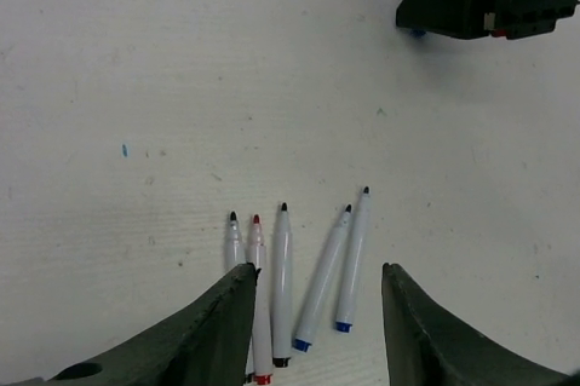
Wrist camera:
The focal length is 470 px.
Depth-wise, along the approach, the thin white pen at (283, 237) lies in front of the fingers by 7.7 centimeters.
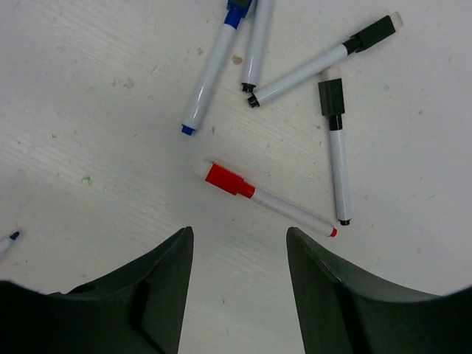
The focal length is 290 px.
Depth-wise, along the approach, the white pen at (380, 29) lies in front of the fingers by 10.9 centimeters.
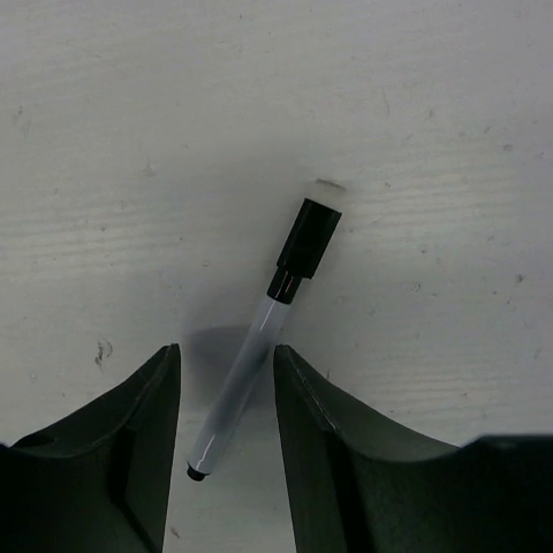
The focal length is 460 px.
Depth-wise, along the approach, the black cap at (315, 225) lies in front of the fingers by 2.0 centimeters.
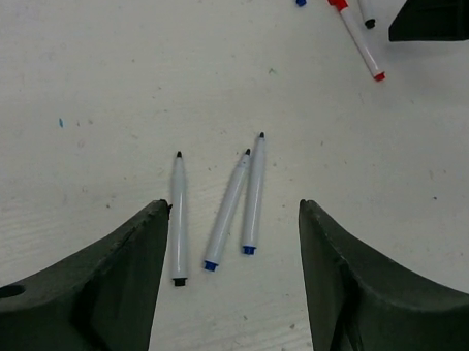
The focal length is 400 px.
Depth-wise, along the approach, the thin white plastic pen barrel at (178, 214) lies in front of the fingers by 6.1 centimeters.
